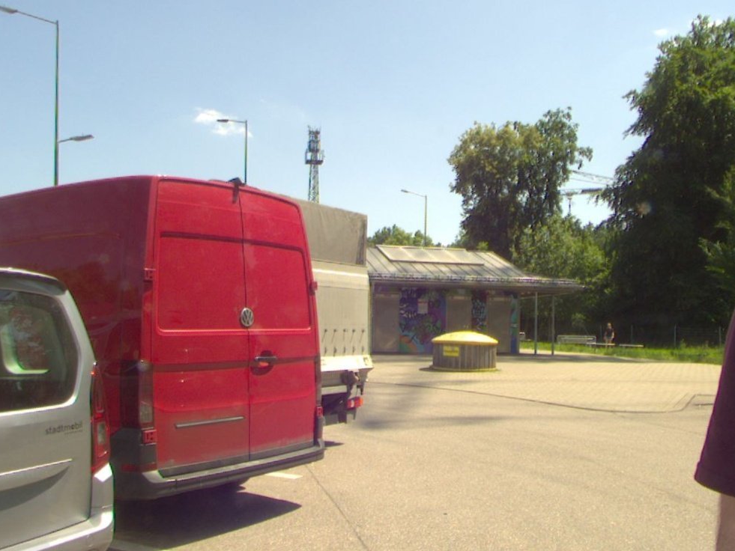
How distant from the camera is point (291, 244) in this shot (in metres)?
6.06

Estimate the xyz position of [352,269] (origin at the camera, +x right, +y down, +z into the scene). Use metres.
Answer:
(-0.21, -0.07, 9.38)

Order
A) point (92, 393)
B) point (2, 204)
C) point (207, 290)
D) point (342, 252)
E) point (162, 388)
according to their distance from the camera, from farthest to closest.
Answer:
point (342, 252), point (2, 204), point (207, 290), point (162, 388), point (92, 393)

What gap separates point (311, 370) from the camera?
6134 millimetres

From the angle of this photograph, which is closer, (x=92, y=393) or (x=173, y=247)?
(x=92, y=393)

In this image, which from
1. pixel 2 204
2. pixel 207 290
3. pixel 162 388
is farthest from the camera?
pixel 2 204

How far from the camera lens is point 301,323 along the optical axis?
6.09m

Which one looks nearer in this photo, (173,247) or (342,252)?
(173,247)

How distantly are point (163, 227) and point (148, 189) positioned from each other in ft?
0.87

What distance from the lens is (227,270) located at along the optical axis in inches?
214

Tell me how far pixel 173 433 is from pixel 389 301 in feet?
79.7

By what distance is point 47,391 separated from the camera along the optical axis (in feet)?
12.2

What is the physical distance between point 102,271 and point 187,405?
3.58ft

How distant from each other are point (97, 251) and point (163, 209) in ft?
2.00

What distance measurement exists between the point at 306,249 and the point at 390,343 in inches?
911

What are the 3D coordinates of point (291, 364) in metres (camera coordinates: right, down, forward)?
(-0.62, 0.69, 5.89)

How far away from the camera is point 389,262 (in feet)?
99.6

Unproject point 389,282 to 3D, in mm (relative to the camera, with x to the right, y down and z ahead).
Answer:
(772, 253, 27350)

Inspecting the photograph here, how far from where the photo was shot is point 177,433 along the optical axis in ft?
16.4

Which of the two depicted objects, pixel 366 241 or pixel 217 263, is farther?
pixel 366 241

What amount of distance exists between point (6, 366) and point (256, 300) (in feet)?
6.15

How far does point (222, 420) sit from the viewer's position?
17.3ft

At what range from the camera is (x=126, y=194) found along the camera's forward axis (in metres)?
5.16
